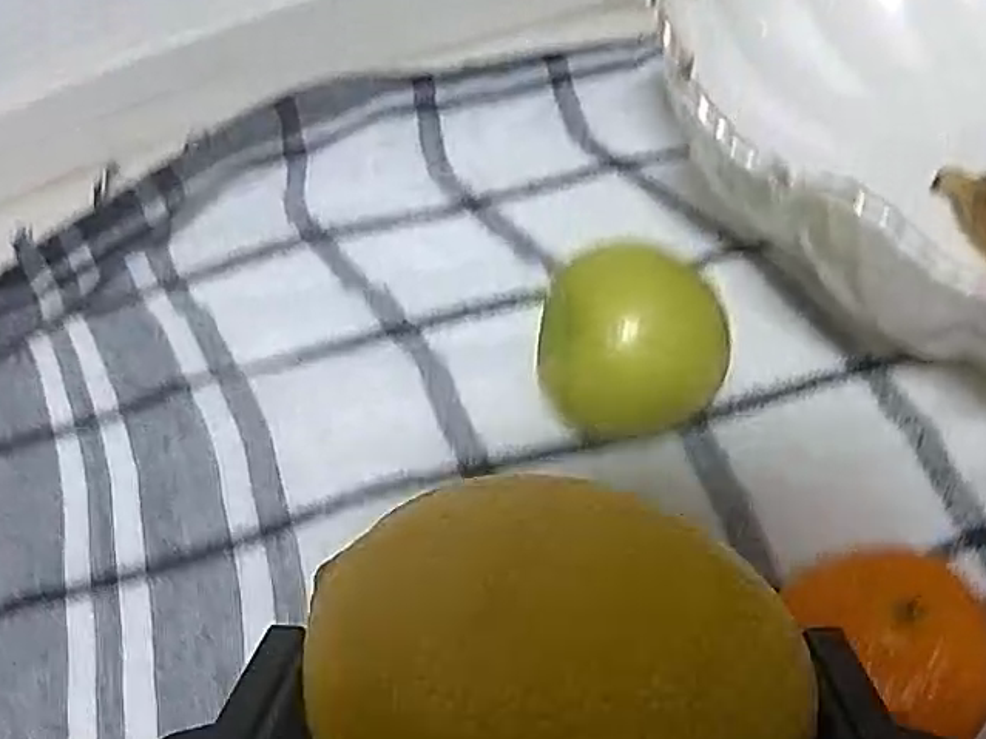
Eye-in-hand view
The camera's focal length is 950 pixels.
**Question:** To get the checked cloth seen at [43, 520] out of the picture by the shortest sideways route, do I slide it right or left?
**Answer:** left

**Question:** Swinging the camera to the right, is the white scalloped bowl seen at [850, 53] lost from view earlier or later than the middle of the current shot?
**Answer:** later

